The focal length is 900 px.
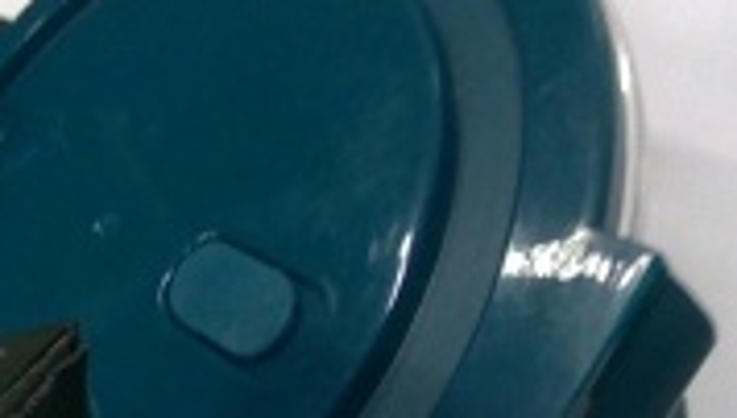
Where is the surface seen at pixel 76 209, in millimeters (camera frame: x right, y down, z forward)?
(-44, 0, 138)

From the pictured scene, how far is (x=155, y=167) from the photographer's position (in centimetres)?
13.2

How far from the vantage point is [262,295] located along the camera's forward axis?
107mm

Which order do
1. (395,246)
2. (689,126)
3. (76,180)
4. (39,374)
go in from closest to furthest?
(39,374), (395,246), (76,180), (689,126)

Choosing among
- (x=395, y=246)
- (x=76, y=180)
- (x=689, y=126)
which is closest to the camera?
(x=395, y=246)

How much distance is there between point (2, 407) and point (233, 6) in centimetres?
8.2

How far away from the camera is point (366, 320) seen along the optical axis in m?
0.098

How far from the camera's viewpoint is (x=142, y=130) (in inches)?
5.45

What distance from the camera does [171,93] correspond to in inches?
5.47

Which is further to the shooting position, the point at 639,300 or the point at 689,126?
the point at 689,126

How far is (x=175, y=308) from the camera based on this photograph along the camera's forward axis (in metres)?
0.114

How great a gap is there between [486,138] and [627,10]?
0.102 metres

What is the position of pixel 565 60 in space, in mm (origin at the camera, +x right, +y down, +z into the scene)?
(22, -16, 103)

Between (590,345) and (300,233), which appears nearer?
(590,345)

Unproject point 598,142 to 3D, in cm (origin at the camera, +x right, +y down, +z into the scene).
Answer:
(2.4, -0.7, 9.5)

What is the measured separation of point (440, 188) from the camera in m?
0.103

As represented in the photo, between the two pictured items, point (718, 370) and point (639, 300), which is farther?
point (718, 370)

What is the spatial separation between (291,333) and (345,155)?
0.024m

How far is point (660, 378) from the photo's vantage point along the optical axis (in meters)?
0.088

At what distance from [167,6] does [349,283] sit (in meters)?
0.070

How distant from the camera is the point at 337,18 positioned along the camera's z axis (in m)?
0.126
